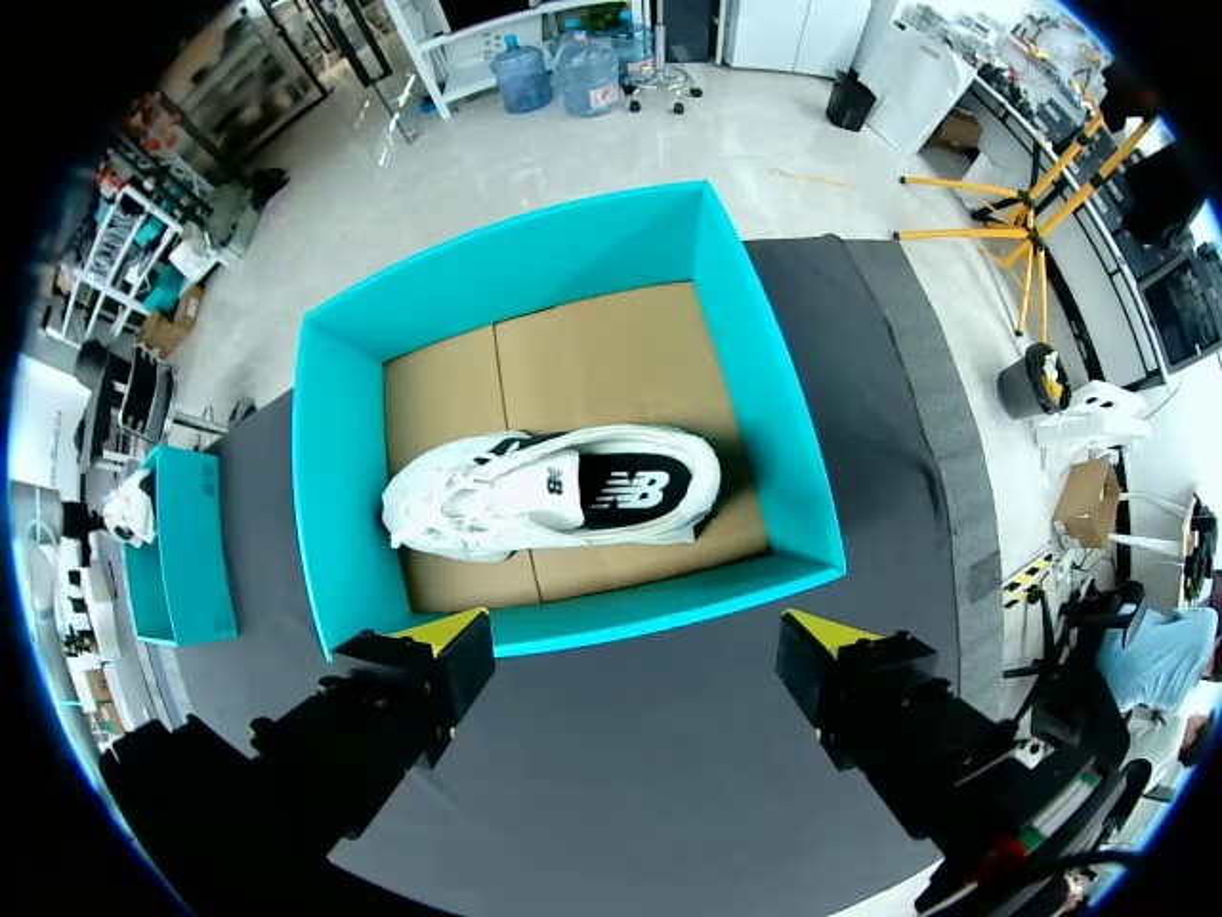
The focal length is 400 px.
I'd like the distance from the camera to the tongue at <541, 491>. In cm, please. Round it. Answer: The camera is 26 cm from the tongue at <541, 491>.
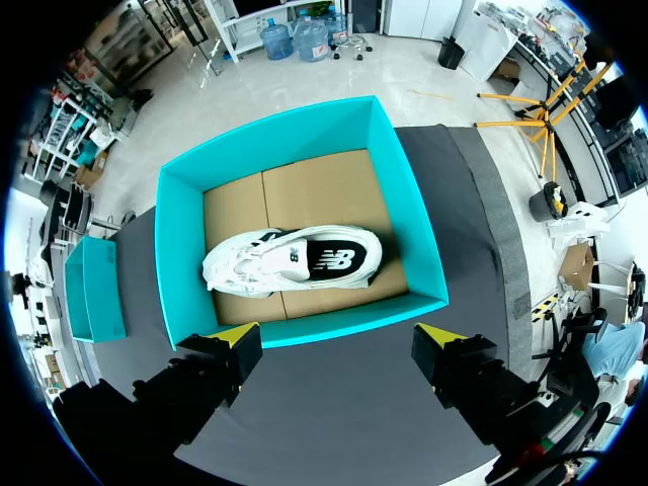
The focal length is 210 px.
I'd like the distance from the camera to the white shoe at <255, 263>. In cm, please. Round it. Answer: The camera is 27 cm from the white shoe at <255, 263>.
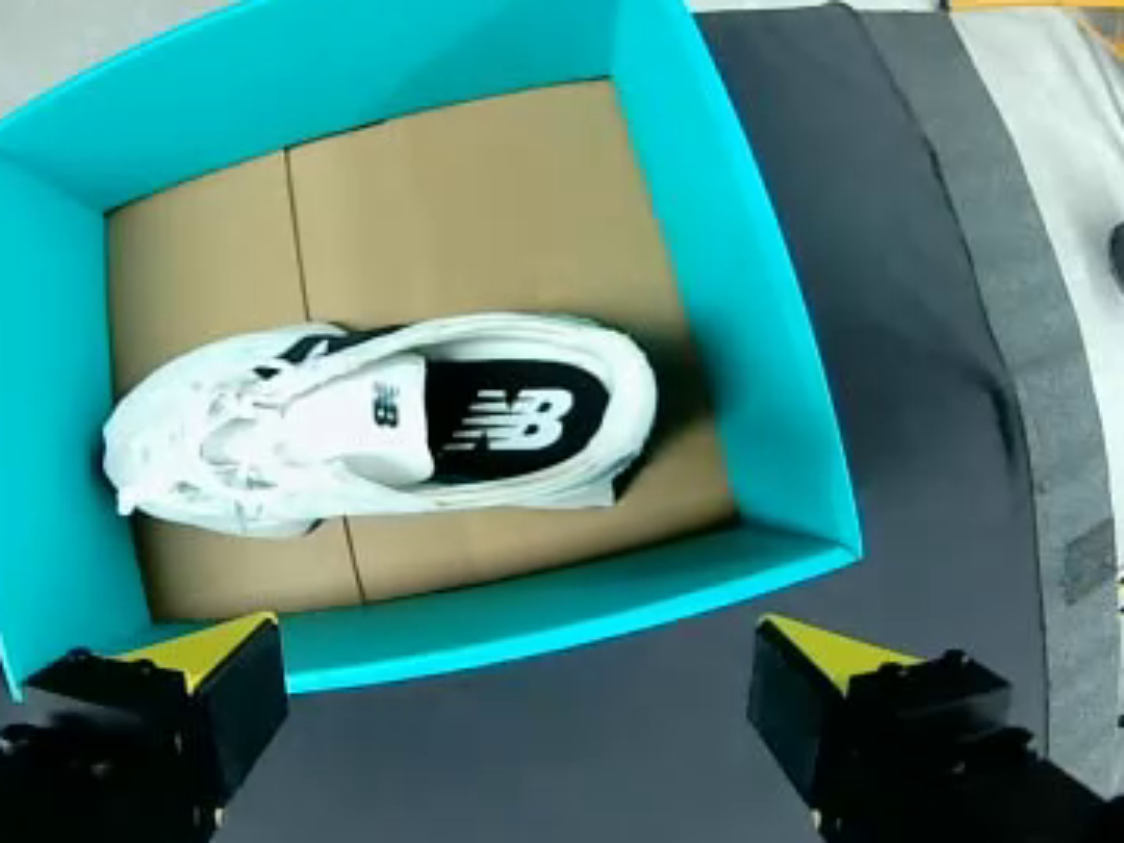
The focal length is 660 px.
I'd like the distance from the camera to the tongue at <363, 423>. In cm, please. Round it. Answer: The camera is 26 cm from the tongue at <363, 423>.
